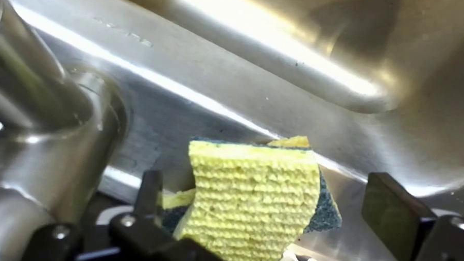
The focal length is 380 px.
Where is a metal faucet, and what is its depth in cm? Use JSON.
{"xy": [36, 142], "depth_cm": 15.8}
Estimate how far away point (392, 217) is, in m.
0.139
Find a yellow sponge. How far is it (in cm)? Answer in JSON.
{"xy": [256, 195], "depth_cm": 20.5}
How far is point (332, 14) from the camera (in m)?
0.307
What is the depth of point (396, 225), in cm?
13.7
